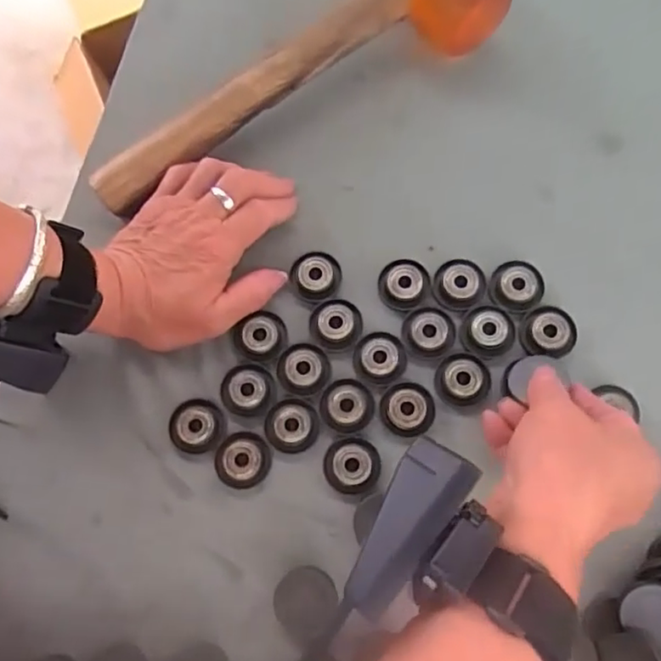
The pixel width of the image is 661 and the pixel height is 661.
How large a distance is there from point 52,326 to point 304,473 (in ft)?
0.529

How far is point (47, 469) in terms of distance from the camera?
13.79 inches

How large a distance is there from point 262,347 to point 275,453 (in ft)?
0.207

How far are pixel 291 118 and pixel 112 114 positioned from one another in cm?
14.1

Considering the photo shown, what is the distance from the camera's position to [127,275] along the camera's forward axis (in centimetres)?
34.2

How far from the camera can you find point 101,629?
328 mm

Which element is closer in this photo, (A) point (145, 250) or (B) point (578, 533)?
(B) point (578, 533)

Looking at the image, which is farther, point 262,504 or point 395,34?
point 395,34

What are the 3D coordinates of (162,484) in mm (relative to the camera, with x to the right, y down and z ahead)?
(-98, 90, 343)

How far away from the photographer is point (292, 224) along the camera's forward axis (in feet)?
1.258

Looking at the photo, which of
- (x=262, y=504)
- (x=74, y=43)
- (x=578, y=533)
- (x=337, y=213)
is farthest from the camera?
(x=74, y=43)

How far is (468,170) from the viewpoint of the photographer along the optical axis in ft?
1.321

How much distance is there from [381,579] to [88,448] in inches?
8.33

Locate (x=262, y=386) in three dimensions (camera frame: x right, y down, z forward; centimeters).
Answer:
(-4.1, 3.3, 35.2)

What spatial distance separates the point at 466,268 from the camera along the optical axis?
1.183 feet

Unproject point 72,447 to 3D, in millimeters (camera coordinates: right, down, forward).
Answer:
(-154, 70, 353)

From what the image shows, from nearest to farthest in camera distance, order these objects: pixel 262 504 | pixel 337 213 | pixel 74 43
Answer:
pixel 262 504 → pixel 337 213 → pixel 74 43

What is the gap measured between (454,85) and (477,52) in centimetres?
2.7

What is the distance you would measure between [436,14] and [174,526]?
0.361m

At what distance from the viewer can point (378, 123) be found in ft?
1.318

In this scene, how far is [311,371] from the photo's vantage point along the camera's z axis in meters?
0.351

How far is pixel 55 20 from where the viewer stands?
1.204 m

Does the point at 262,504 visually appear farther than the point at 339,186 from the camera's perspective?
No
